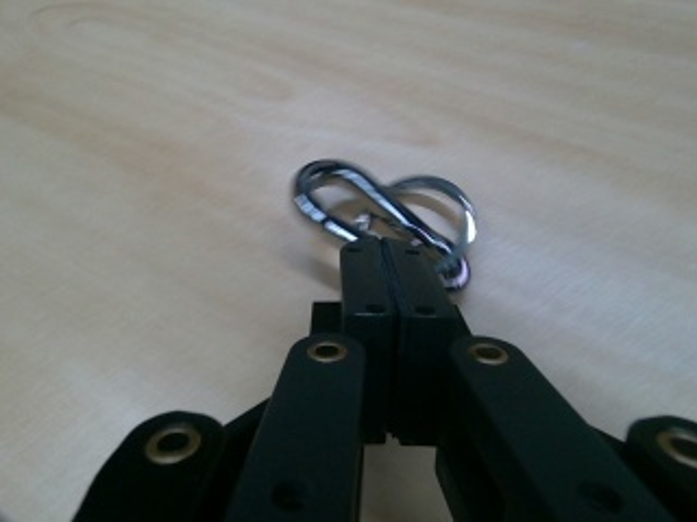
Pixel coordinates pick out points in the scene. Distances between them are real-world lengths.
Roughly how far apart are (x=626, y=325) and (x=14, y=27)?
0.24 meters

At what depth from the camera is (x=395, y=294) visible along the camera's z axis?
8.3cm

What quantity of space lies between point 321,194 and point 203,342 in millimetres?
50

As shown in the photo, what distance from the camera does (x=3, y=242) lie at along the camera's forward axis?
0.14 m

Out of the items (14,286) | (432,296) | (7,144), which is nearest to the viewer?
(432,296)

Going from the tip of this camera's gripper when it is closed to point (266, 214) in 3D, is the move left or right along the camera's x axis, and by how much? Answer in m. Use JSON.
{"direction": "left", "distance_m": 0.029}

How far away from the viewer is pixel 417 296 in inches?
3.15

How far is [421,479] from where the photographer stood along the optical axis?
0.302 feet

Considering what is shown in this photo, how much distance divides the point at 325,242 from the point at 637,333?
2.93 inches

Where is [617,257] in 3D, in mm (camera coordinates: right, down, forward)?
(63, -1, 111)

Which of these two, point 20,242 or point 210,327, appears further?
point 20,242

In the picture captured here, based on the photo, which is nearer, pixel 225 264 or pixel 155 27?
pixel 225 264

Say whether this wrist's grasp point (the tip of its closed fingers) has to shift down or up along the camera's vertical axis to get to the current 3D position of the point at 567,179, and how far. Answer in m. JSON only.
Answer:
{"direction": "up", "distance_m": 0.027}

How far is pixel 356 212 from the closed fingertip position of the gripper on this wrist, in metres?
0.02

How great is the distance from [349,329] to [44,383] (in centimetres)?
8.9

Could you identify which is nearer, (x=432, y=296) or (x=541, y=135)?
(x=432, y=296)

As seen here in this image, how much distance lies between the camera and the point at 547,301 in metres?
0.11

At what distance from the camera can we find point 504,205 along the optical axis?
0.12 meters

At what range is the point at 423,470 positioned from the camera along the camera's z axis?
3.60 inches

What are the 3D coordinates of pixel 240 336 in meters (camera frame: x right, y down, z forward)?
(-0.026, 0.018, 0.116)

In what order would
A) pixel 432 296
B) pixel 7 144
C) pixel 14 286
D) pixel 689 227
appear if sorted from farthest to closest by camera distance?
pixel 7 144
pixel 14 286
pixel 689 227
pixel 432 296

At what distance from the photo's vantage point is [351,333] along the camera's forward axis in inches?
3.04

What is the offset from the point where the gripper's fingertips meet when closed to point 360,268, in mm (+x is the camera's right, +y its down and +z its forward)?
(-4, -5, -23)

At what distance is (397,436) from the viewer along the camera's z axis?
8.0 centimetres

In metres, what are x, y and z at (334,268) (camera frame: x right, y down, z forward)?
(-0.004, 0.002, 0.120)

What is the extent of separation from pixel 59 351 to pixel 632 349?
0.450 ft

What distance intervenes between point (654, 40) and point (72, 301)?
7.04 inches
